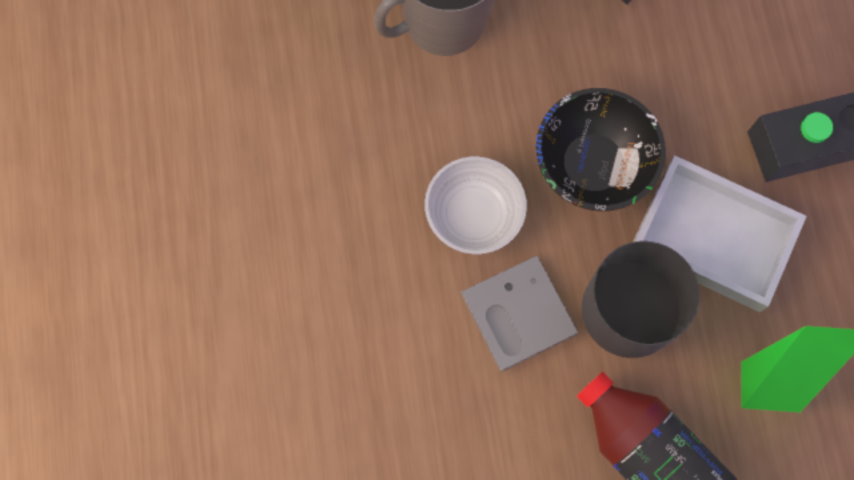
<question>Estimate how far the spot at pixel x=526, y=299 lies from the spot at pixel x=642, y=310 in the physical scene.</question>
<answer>0.102 meters</answer>
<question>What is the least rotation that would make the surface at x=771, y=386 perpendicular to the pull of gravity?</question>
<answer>76 deg</answer>
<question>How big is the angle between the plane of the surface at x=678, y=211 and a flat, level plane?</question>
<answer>0 deg</answer>
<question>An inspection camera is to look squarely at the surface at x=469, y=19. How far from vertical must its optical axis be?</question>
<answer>87 deg</answer>
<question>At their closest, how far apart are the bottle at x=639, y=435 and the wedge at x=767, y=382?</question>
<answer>0.059 meters</answer>
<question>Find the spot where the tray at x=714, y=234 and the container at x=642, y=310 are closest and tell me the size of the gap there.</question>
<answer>0.006 meters</answer>
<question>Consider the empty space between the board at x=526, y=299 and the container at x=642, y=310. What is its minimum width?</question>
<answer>0.010 meters</answer>
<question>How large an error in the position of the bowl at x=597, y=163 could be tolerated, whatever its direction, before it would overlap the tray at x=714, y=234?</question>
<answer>0.010 meters</answer>
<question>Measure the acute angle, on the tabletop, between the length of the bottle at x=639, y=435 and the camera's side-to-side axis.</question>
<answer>47 deg</answer>
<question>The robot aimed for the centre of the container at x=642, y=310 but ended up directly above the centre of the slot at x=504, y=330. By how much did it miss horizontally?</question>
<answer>0.113 meters</answer>
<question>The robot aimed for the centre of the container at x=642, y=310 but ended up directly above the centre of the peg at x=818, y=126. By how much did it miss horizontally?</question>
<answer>0.223 meters</answer>
